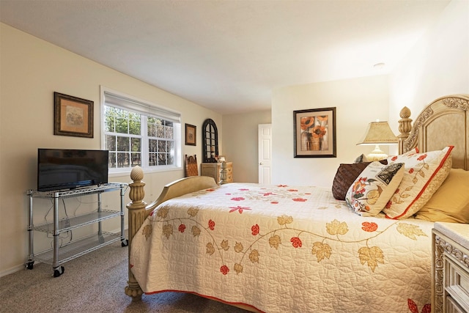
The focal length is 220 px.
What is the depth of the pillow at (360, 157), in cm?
227.3
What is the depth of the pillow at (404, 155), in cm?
173.3
